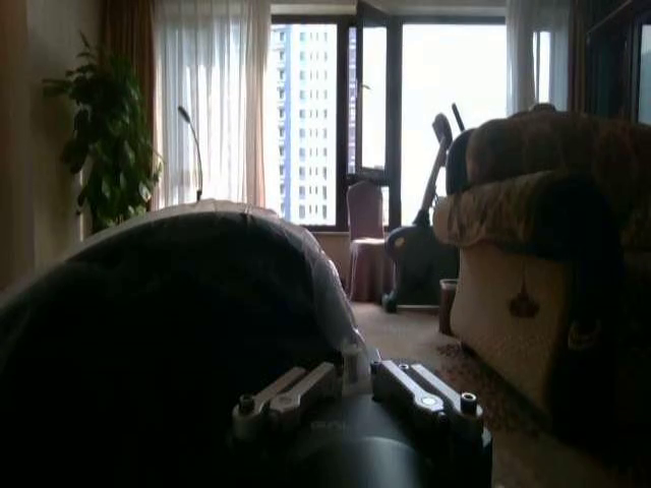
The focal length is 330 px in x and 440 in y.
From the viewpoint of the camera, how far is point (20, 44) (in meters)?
2.47

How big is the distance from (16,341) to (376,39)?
12.948 ft

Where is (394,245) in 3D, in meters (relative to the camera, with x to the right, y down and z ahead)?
(0.540, -0.026, 2.726)

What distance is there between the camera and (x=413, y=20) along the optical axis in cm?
366.0

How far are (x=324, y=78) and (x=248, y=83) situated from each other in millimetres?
832

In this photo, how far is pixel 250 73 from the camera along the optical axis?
3.45m

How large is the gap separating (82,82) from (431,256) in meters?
3.03

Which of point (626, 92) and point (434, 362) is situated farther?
point (626, 92)

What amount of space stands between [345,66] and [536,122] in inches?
96.69

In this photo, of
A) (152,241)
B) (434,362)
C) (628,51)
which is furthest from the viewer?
(628,51)

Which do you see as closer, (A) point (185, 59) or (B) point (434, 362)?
(B) point (434, 362)

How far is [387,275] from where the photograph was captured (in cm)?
302.3

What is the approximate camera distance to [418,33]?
368.3 centimetres

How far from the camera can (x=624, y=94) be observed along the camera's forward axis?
3039 millimetres

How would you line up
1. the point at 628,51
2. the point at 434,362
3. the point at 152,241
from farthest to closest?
the point at 628,51
the point at 434,362
the point at 152,241

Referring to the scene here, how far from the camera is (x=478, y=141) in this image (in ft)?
5.36

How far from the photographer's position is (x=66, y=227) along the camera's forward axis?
2817 millimetres

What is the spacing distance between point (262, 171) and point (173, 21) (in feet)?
4.98

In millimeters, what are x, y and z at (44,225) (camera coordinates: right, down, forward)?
(-2259, -145, 2607)

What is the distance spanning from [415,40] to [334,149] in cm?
130.0

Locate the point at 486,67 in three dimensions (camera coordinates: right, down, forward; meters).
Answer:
(1.774, -1.533, 3.688)

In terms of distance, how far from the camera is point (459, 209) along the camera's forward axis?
147.9 centimetres

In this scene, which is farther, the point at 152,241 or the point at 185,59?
the point at 185,59
